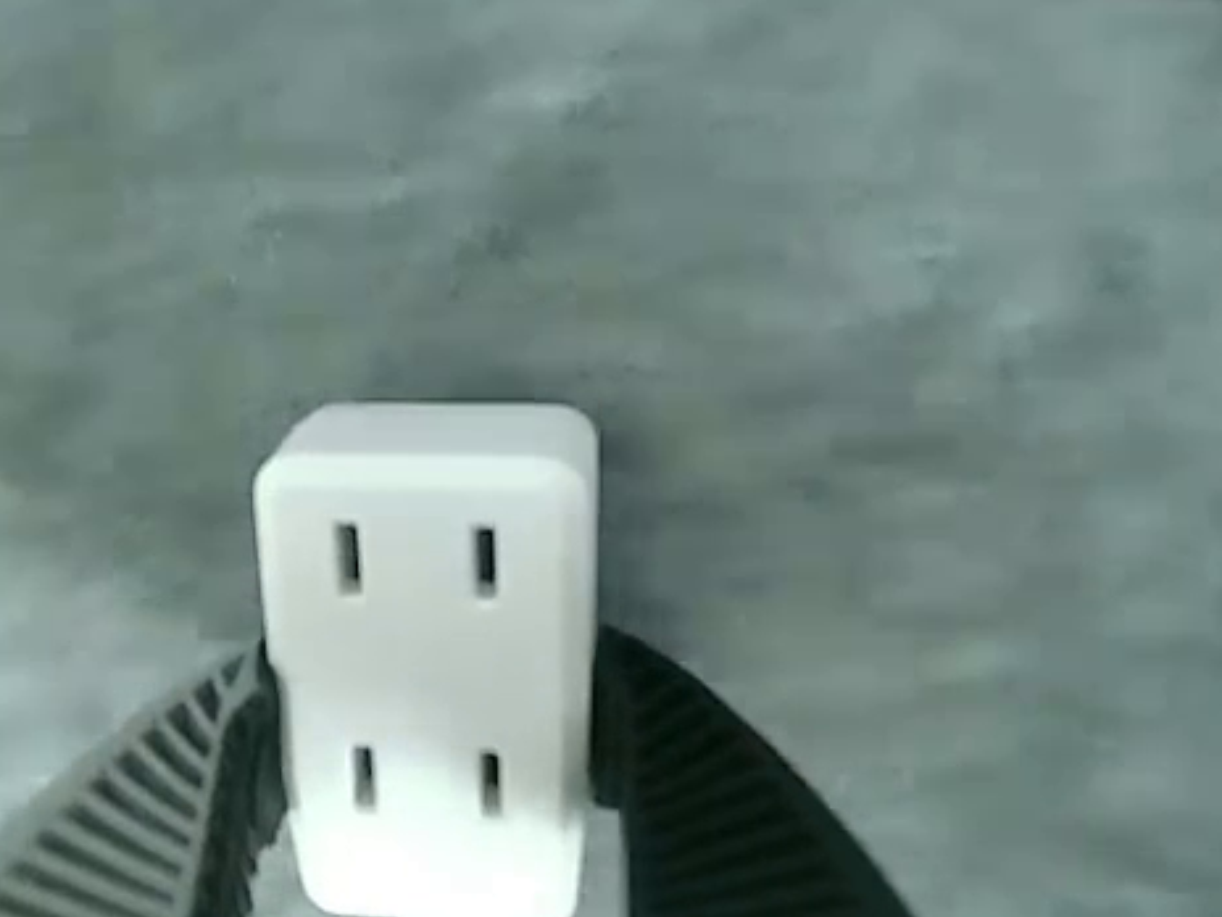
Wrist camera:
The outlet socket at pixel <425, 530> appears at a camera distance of 10 cm.
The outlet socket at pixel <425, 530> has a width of 3 cm.
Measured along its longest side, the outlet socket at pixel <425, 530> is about 5 cm.
